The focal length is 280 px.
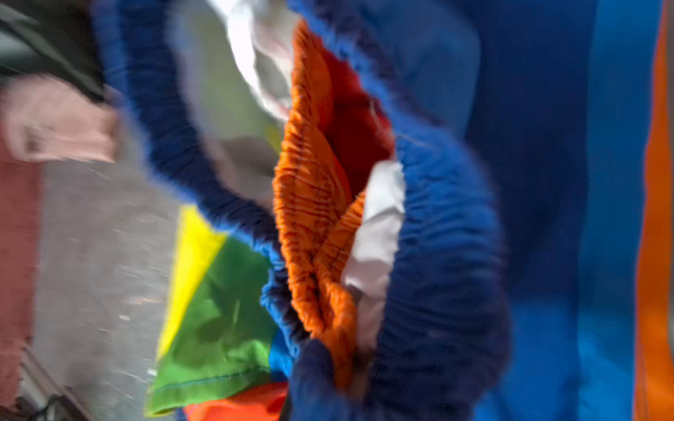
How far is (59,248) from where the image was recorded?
43.7 cm

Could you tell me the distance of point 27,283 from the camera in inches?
20.42

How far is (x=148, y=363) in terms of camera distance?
1.002ft

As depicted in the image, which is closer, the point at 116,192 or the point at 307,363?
the point at 307,363

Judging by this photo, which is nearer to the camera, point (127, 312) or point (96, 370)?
point (127, 312)

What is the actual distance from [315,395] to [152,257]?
0.315 m

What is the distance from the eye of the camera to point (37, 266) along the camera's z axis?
0.488 metres

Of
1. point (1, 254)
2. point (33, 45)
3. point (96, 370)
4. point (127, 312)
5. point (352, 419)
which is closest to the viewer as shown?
point (352, 419)

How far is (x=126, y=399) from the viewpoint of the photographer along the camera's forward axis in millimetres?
327

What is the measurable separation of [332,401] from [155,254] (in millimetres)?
312

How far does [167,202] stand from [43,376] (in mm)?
463

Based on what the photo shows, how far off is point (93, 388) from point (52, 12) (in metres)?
0.437

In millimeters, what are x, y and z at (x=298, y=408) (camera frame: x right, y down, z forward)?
(-9, 43, 66)

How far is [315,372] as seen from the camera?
0.233ft

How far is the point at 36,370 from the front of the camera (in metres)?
0.478

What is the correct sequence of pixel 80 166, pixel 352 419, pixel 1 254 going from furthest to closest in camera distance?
1. pixel 1 254
2. pixel 80 166
3. pixel 352 419

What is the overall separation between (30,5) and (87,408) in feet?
1.547

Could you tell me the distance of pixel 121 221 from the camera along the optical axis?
0.341 m

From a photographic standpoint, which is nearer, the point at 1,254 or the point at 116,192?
the point at 116,192

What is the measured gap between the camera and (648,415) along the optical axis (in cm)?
11.2

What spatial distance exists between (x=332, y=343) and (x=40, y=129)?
53.0 centimetres

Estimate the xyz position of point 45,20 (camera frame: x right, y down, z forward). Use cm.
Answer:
(-17.1, -10.5, 14.9)

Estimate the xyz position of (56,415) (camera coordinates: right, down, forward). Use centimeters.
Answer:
(-41.8, 28.5, 39.7)
